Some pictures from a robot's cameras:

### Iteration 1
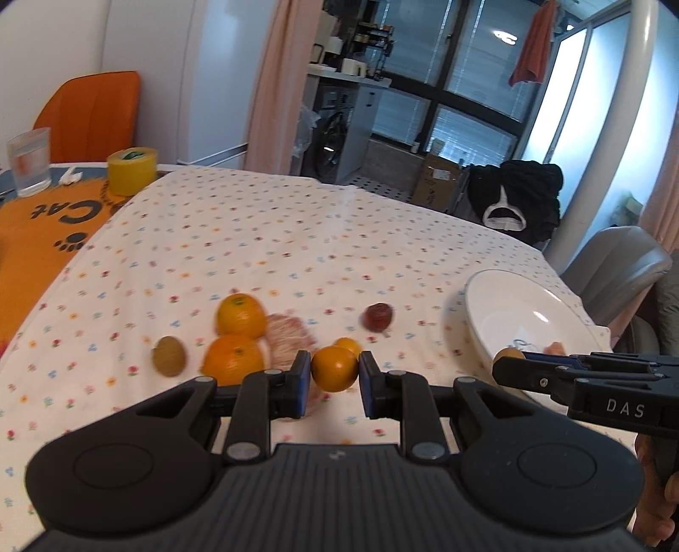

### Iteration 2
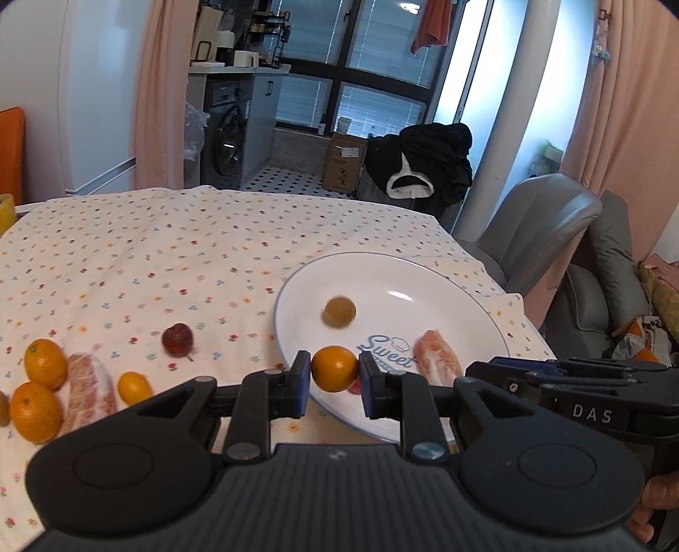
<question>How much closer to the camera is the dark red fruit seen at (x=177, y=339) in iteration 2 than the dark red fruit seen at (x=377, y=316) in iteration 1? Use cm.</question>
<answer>5.5</answer>
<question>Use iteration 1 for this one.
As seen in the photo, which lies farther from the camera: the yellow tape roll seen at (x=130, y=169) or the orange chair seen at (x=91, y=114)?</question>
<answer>orange chair</answer>
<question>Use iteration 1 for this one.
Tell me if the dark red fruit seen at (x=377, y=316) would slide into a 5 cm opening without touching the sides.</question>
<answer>yep</answer>
